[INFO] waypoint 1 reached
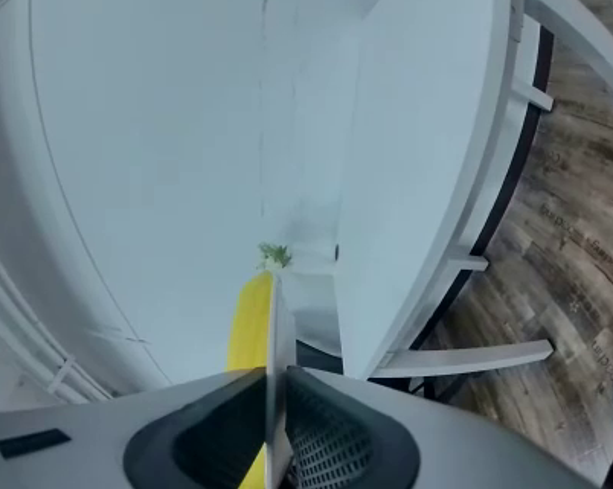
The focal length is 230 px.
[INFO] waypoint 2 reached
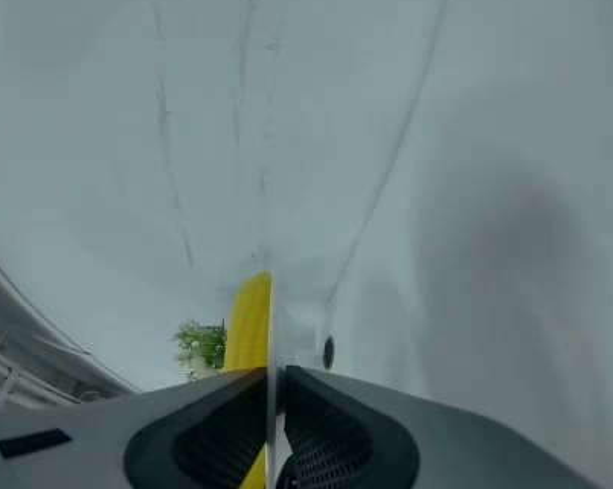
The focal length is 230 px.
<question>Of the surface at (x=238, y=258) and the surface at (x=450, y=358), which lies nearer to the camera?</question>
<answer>the surface at (x=450, y=358)</answer>
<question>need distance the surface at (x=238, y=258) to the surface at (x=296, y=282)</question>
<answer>0.127 metres</answer>
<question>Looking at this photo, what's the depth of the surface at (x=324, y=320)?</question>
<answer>0.518 metres</answer>
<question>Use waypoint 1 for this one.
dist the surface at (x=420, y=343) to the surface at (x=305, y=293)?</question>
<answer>0.971 metres</answer>
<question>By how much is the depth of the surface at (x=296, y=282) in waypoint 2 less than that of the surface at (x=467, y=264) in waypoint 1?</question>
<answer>0.540 metres</answer>
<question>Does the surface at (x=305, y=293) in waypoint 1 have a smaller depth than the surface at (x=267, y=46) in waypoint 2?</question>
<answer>no</answer>
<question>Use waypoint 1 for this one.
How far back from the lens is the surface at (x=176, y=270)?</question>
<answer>1.136 metres</answer>
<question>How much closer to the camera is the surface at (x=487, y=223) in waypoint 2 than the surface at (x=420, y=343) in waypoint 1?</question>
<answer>1.360 metres</answer>
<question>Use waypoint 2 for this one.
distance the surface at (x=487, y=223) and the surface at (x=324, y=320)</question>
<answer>0.435 metres</answer>
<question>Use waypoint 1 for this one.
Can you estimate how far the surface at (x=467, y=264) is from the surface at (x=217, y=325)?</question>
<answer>1.493 metres</answer>
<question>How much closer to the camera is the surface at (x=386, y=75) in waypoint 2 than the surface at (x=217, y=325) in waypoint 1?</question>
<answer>1.190 metres</answer>
